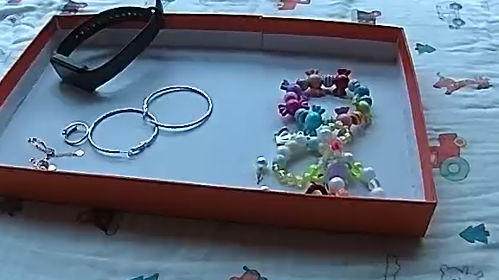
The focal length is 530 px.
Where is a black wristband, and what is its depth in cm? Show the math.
Pixel: (78, 75)
Opposite edges: (59, 77), (161, 4)
Apparent span = √((161 - 59)² + (77 - 4)²) = 125 px
Real span ≈ 9.9 cm
Depth = focal length × real span / apparent span = 530 × 9.9 / 125 = 42.0 cm
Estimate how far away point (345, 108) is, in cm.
34.0
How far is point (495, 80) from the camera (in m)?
0.374
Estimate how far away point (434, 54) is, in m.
0.407
